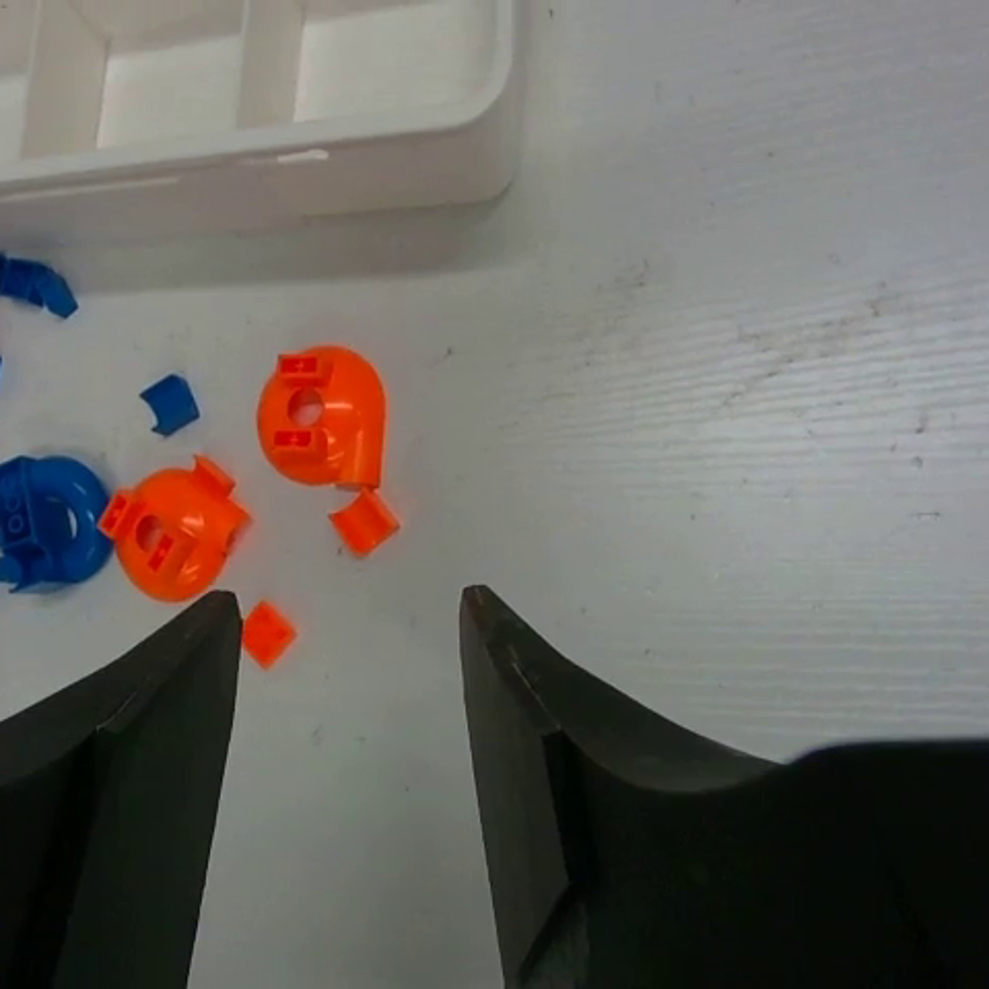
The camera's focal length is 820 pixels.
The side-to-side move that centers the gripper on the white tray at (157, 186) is 6.3 cm left.
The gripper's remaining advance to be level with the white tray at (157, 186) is 16.0 cm.
